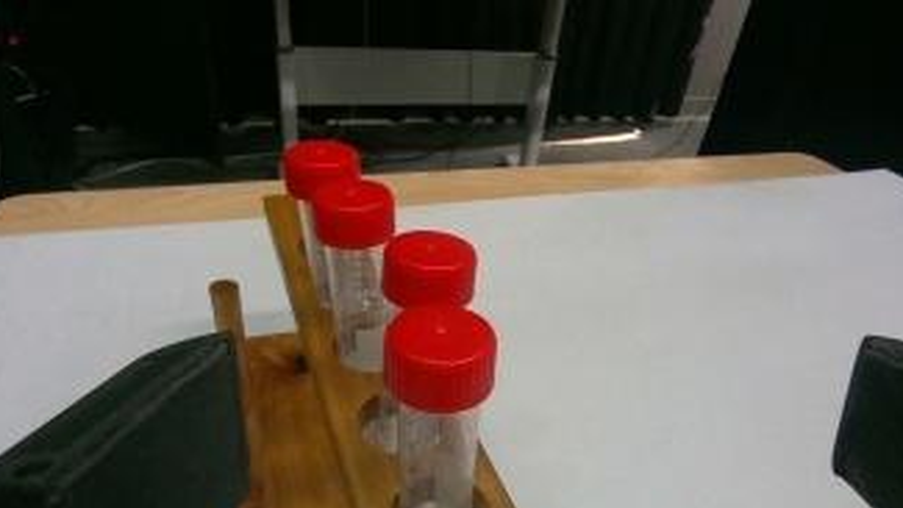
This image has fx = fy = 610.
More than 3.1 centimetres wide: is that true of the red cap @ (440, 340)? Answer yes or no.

No.

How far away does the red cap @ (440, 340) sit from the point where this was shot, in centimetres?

Around 10.9 centimetres.

